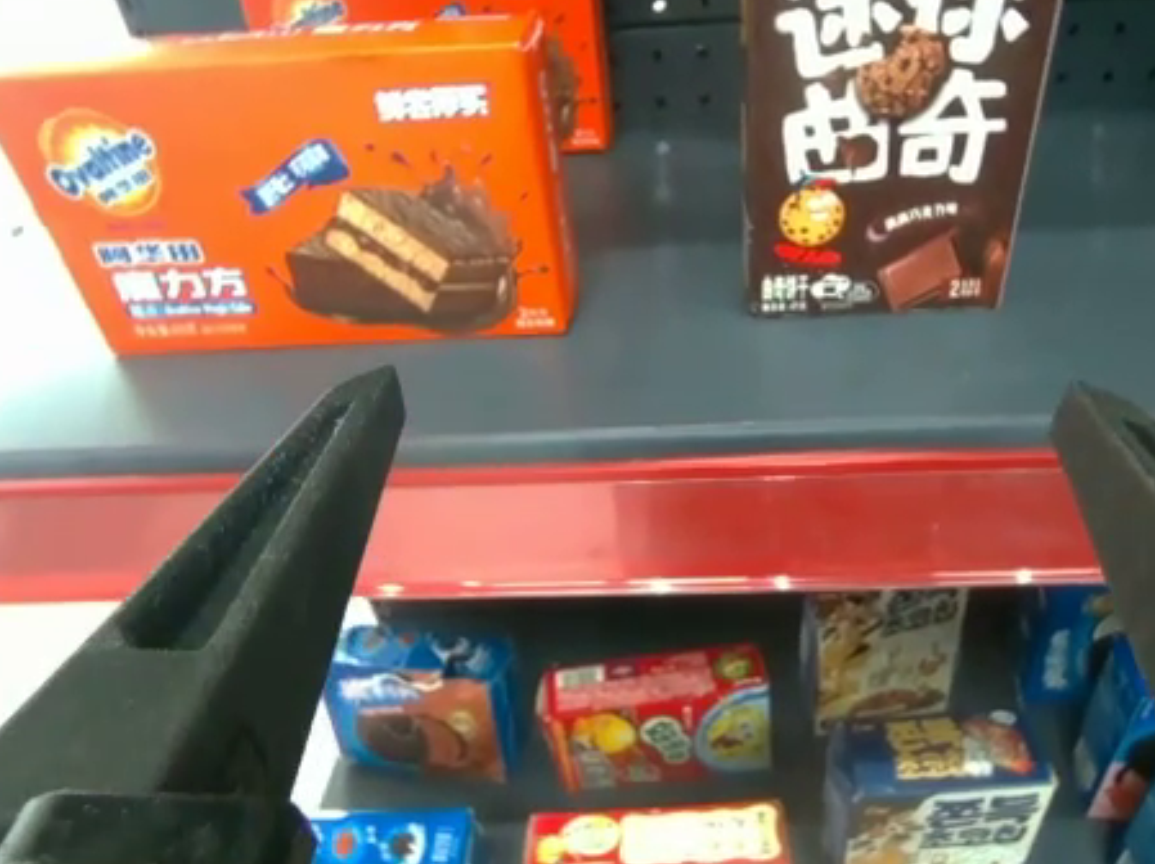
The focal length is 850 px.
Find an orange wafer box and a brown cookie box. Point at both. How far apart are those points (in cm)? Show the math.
Orange wafer box: at (279, 189), depth ≈ 26.8 cm
Brown cookie box: at (899, 137), depth ≈ 26.1 cm
Difference in the image plane ≈ 19.6 cm
Depth difference = 26.8 − 26.1 = 0.7 cm
Straight-line distance = √(difference in the image plane² + depth difference²) = √(19.6² + 0.7²) = 19.6 cm
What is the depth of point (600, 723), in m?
0.544
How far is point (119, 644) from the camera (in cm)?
7.6
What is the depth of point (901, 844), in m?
0.452
